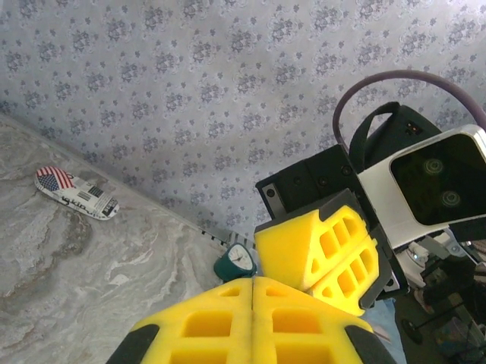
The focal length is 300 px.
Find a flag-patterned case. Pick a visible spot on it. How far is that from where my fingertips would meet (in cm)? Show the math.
Where the fingertips would meet: at (250, 294), depth ≈ 9.3 cm
Flag-patterned case: at (76, 193), depth ≈ 57.7 cm
Ahead = object depth - fingertip depth = 57.7 - 9.3 = 48.4 cm
Right of the fingertips ≈ -33.4 cm
Down from the fingertips ≈ -1.3 cm
Distance = √(ahead² + right² + down²) = √(48.4² + (-33.4)² + (-1.3)²) = 58.8 cm
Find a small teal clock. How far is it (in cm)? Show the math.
Position in the image: (237, 262)
Edges: (215, 273), (250, 256)
Size in the image = √((250 - 215)² + (273 - 256)²) = 39 px
Physical size ≈ 9.3 cm
Depth = focal length × physical size / size in the image = 300 × 9.3 / 39 = 71.5 cm
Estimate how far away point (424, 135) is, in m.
0.220
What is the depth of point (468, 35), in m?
0.583
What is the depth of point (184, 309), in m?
0.070
